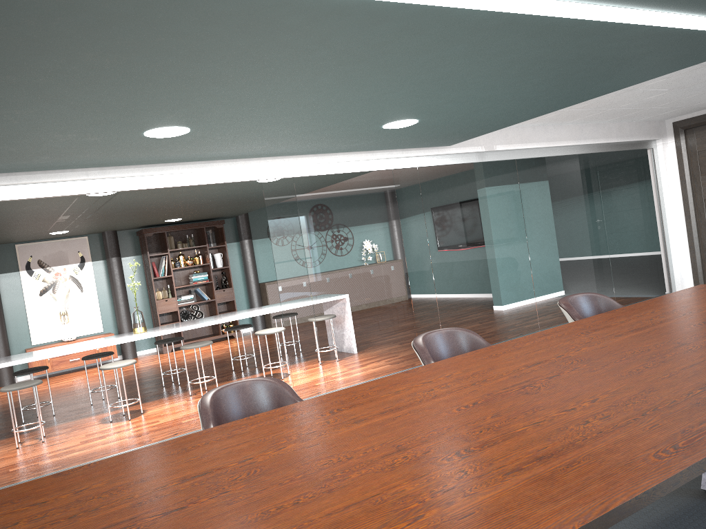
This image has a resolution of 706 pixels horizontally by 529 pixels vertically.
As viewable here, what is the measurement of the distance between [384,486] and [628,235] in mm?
6585

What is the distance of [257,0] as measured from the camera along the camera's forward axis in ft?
5.96

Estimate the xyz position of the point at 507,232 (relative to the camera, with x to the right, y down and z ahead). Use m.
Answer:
(1.56, -0.32, 6.15)

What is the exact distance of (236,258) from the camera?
1080 cm

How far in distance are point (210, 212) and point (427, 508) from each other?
8088 millimetres

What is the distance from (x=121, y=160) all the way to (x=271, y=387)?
216cm

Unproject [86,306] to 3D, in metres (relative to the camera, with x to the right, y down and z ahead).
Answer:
(-4.13, 0.66, 9.48)

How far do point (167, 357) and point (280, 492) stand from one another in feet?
26.7

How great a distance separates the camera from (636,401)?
1.75m

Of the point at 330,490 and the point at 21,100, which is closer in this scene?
the point at 330,490

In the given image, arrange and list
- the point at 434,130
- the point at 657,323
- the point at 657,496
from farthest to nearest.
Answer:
the point at 434,130
the point at 657,323
the point at 657,496

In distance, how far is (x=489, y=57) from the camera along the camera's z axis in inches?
112

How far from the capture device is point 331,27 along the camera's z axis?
213 cm

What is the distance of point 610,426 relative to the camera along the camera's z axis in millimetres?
1588

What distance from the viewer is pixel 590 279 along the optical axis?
676cm

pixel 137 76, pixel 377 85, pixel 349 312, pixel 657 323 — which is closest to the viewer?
pixel 137 76

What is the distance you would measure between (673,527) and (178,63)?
102 inches

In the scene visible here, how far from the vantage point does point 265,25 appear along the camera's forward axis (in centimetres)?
203

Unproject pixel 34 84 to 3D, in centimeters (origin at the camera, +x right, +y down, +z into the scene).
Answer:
(-118, -67, 226)

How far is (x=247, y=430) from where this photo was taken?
6.75 feet

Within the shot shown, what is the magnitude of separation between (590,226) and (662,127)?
1.78 m

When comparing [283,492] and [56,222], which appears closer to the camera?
[283,492]
